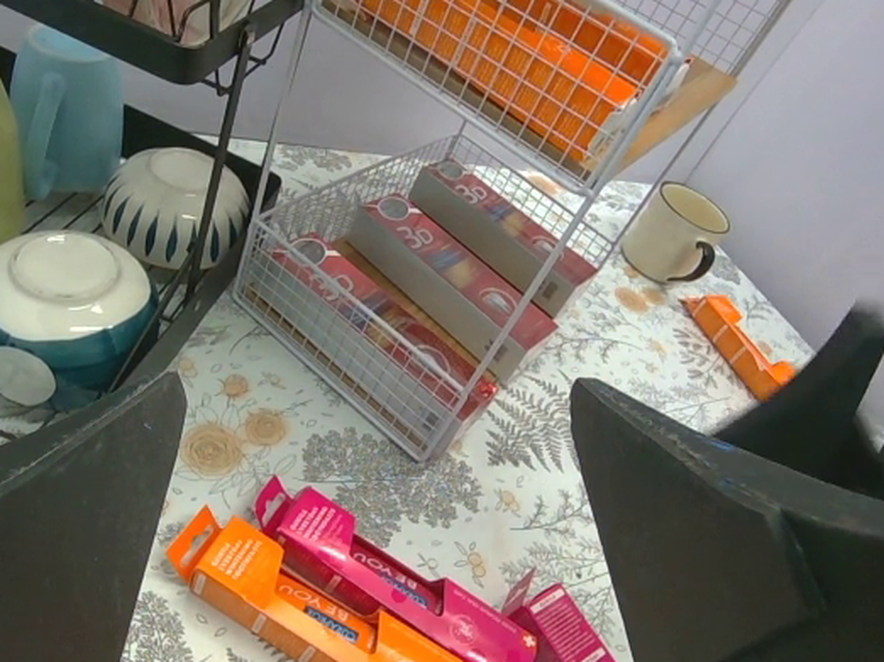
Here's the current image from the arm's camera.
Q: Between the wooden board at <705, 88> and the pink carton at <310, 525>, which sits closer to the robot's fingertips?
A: The pink carton.
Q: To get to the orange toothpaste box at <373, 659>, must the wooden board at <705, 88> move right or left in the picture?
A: Left.
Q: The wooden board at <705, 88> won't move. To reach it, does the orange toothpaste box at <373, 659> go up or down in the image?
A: Up.
